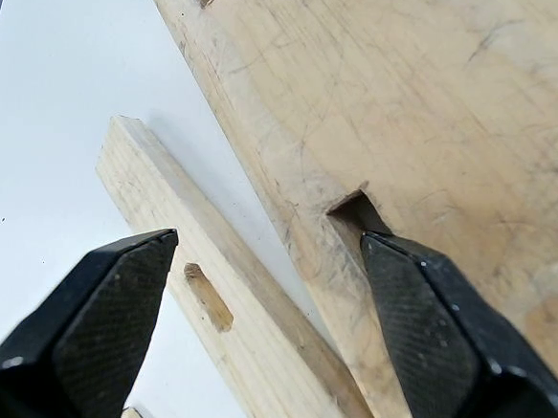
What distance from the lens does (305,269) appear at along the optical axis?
99 millimetres

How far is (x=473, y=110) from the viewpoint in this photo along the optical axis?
0.088 meters

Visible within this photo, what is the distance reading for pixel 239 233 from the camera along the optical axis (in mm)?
132

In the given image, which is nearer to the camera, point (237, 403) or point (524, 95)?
point (524, 95)

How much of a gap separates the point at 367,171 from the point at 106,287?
0.079 m

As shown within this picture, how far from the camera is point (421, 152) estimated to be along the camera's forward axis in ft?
0.295

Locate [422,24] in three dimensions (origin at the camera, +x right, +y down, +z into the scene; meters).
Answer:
(0.047, -0.060, 0.098)

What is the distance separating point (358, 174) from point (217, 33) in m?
0.095

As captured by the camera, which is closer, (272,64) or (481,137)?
(481,137)

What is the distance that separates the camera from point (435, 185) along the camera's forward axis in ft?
0.282

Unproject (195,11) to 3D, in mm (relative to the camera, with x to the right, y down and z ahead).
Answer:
(-39, -93, 141)

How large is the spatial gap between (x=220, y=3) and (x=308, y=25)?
0.049 m

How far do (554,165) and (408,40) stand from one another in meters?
0.057

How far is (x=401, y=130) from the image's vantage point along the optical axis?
9.3 centimetres

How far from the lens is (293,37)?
4.55 inches

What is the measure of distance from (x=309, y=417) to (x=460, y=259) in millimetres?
73

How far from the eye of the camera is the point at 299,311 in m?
0.117

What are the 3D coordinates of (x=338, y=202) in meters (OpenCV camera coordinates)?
(0.020, -0.002, 0.097)

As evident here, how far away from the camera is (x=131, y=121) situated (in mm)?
158

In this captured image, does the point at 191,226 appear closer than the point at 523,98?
No

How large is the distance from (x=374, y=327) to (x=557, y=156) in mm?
68
